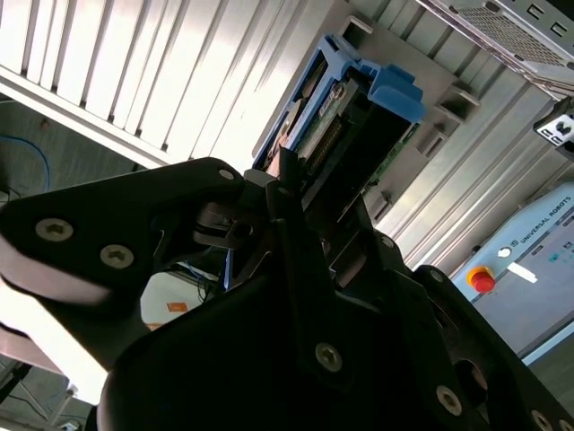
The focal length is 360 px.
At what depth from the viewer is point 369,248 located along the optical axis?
12.4cm

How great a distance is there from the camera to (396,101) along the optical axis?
0.125 meters

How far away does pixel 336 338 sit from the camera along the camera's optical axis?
0.072 metres

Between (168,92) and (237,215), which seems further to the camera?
(168,92)

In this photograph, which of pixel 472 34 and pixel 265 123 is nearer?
pixel 472 34

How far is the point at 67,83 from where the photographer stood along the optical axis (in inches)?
18.08

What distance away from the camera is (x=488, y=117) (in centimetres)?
43.8

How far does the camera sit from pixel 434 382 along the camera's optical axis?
0.071 meters

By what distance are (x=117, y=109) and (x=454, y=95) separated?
0.426 meters

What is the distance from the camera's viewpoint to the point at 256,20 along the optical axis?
0.406m

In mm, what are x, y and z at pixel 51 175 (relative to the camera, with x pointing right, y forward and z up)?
(-987, 1482, 159)

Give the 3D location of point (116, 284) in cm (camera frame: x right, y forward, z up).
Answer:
(-3.2, 6.6, -1.3)

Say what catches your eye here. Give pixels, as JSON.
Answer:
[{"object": "disk", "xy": [358, 107]}]

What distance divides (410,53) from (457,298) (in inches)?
14.65

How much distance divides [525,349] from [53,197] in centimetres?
71.6

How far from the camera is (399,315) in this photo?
86 mm

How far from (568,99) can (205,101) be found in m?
0.384

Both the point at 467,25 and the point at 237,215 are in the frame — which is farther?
the point at 467,25
